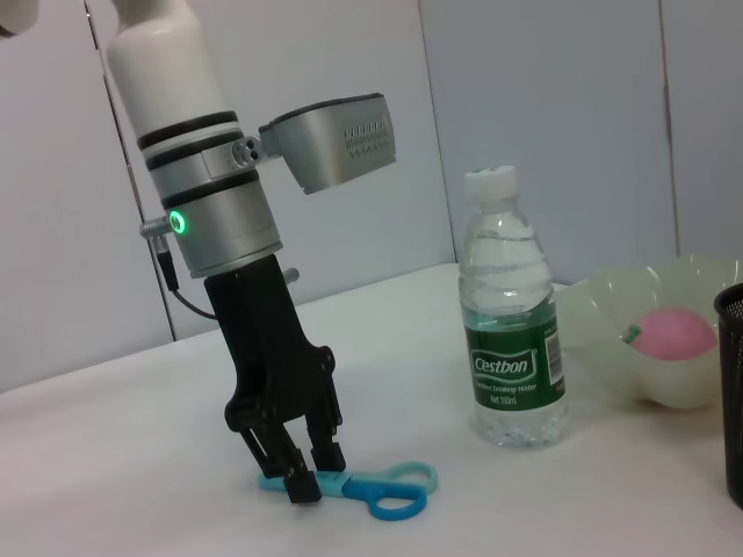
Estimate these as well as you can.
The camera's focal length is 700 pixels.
Pretend the robot grabs the bottle and brings it to the scissors. Does the gripper carry it left or right in the frame?
Answer:
left
Is the bottle too wide to fit between gripper fingers that open to 0.95 inches? Yes or no?
Answer:
yes
The bottle won't move. To reach it, does the scissors go up or down in the image?
Answer:
up
